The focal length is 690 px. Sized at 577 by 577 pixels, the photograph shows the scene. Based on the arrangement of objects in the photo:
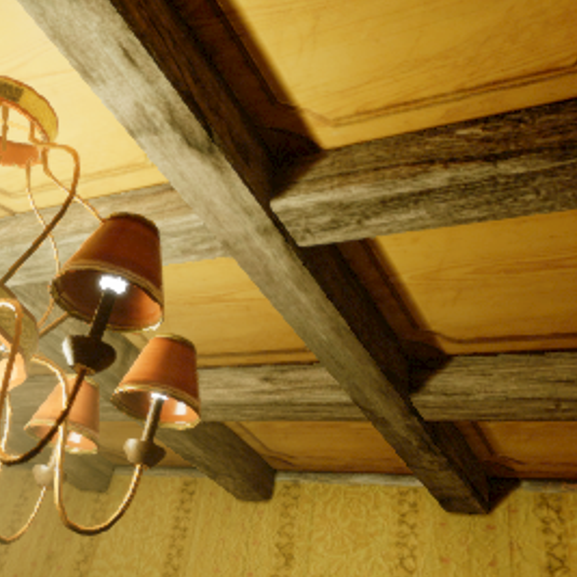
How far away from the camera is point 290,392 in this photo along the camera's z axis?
2124 mm

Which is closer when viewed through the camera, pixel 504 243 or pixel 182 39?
pixel 182 39

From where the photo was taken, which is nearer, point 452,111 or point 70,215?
point 452,111

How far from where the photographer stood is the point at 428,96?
117cm

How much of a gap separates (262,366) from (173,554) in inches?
49.0

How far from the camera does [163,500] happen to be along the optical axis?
320 cm

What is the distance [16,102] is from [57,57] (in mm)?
128

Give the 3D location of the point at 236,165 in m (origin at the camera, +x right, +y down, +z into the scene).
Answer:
(-0.10, -0.23, 1.22)

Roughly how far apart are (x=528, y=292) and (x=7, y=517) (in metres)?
2.89

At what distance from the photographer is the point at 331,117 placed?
4.10 ft

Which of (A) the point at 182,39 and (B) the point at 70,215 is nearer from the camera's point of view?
(A) the point at 182,39

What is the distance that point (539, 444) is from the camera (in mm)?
2363

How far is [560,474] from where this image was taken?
100 inches

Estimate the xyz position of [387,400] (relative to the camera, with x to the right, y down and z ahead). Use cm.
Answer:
(26, 28, 197)

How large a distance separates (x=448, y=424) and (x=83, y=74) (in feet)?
5.40

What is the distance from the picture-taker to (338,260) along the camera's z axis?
1611 mm

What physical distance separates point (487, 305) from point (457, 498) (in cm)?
104

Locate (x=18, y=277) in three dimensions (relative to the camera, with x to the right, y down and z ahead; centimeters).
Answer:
(-69, -3, 173)

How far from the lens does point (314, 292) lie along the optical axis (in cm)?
155

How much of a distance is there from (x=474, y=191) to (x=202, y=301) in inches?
36.6

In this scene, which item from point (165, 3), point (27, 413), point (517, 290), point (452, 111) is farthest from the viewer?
point (27, 413)

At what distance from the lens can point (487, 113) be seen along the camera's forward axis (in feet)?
3.91

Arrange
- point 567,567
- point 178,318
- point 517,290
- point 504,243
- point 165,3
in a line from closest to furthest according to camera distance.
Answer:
point 165,3
point 504,243
point 517,290
point 178,318
point 567,567
